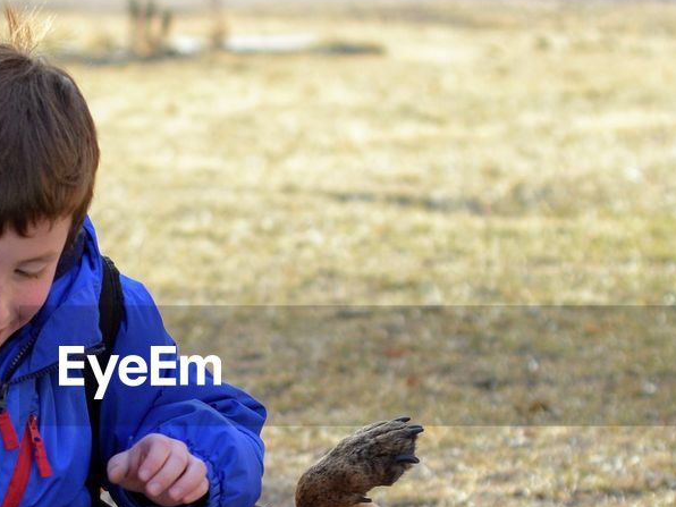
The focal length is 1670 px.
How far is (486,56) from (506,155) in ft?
19.2

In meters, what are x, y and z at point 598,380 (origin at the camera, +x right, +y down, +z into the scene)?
(1.03, 0.50, 6.66)

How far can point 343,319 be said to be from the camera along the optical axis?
758cm

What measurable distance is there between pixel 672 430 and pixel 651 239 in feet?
9.89

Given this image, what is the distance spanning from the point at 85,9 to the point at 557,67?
7686mm

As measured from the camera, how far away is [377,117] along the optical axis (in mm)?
13829

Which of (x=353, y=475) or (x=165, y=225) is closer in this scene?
(x=353, y=475)

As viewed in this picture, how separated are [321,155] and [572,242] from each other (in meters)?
3.36

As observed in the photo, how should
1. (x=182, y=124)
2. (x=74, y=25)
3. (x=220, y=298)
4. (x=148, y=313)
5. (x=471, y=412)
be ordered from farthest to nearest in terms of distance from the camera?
(x=74, y=25), (x=182, y=124), (x=220, y=298), (x=471, y=412), (x=148, y=313)

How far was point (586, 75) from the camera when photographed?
15.9m

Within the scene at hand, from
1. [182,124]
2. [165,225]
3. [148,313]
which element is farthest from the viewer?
[182,124]

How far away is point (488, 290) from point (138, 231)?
8.02 ft

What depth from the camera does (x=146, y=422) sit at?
3.25m

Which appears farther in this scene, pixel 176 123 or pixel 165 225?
pixel 176 123

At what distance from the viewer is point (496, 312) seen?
765 cm

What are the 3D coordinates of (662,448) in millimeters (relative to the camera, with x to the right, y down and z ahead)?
(1144, 689, 5930)

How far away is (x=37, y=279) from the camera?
9.81 ft

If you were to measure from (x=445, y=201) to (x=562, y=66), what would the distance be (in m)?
6.64

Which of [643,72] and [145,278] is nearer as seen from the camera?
[145,278]

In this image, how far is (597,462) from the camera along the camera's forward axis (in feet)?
19.0

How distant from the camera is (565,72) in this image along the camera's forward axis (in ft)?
53.1

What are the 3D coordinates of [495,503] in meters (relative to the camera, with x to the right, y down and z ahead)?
(0.51, 0.81, 5.40)

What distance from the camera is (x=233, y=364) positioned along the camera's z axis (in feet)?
22.7
